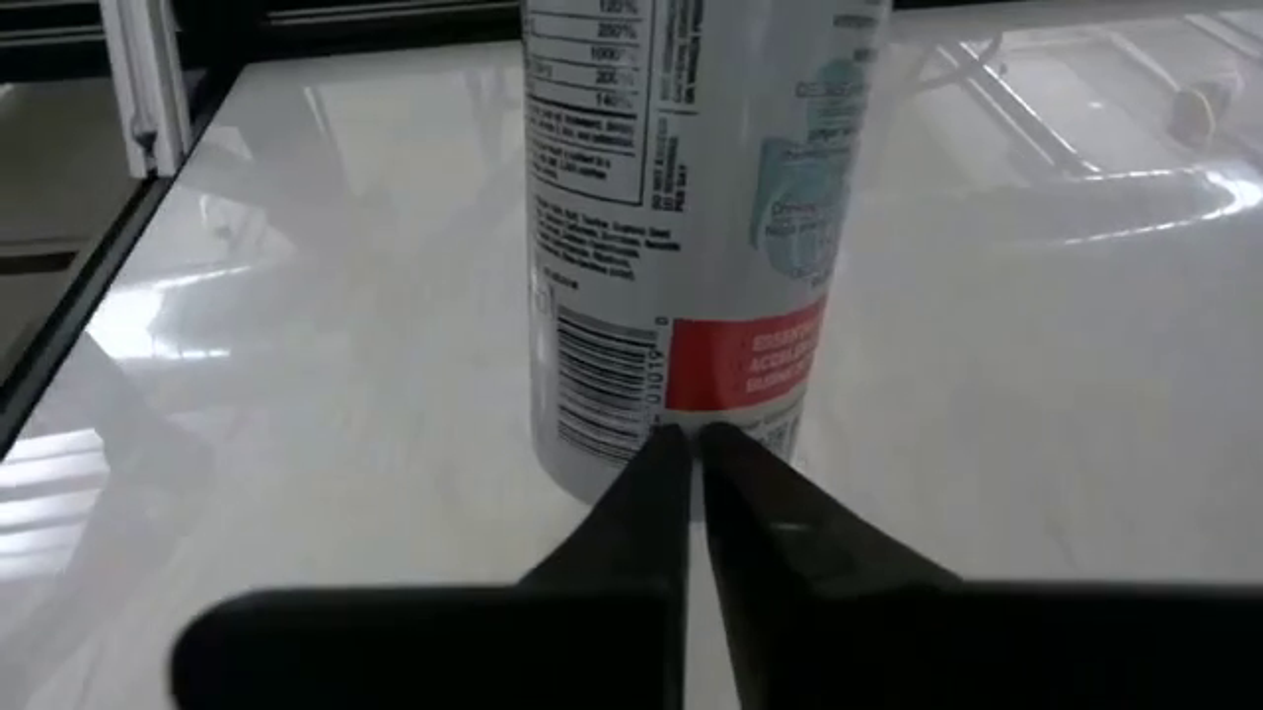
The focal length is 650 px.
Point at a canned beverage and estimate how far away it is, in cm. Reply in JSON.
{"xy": [695, 95], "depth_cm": 8.6}
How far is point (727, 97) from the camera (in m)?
0.086
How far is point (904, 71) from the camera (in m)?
0.345
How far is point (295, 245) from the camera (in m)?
0.266
